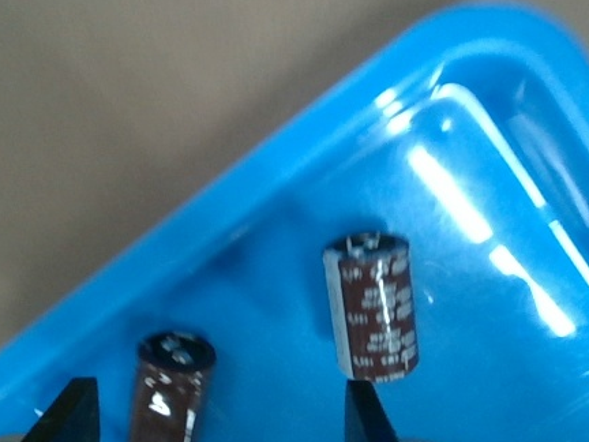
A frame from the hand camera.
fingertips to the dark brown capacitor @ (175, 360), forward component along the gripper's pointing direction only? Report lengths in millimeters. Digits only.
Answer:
31
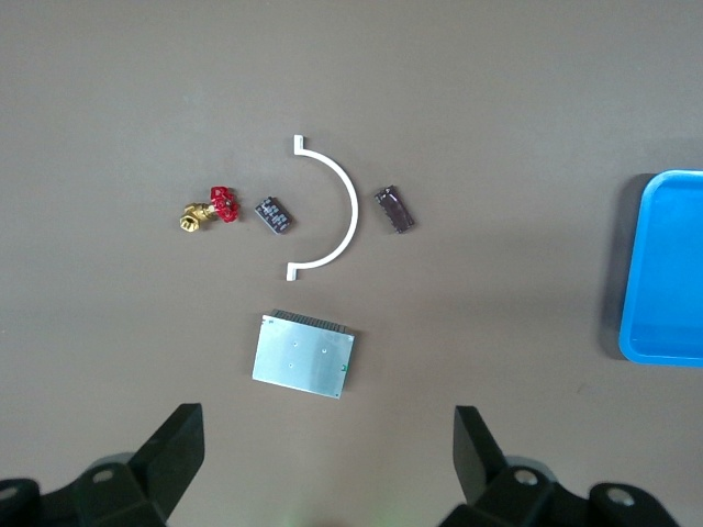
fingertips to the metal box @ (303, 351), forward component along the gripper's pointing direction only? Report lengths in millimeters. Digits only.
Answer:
427
